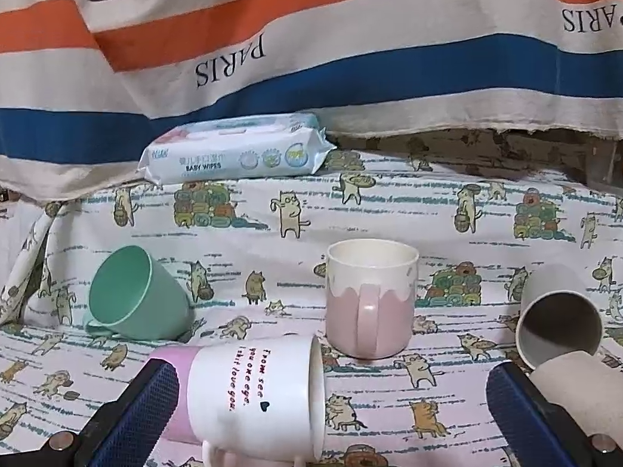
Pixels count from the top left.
<question>what's the camera-frame offset from the green cup at x=151, y=292 to the pink mug at x=369, y=276 (left/right, up/down, forward/back)? Use centimetres.</question>
<answer>20.2 cm right, 1.8 cm up and 2.8 cm back.</answer>
<question>in the picture, is the white mug at x=253, y=398 down or up relative to the pink mug at x=369, y=276?</question>
<answer>Down.</answer>
<question>Which side of the image would the white mug at x=253, y=398 move toward on its way to the green cup, the left or the right?</question>
<answer>Left.</answer>
<question>Quick check: is the pink mug at x=369, y=276 less than 3 cm wide? Yes or no?</question>
<answer>No.</answer>
<question>Answer farther or closer: relative to the camera, which way must the white mug at x=253, y=398 move to reach the pink mug at x=369, y=276?</question>
<answer>Farther.</answer>
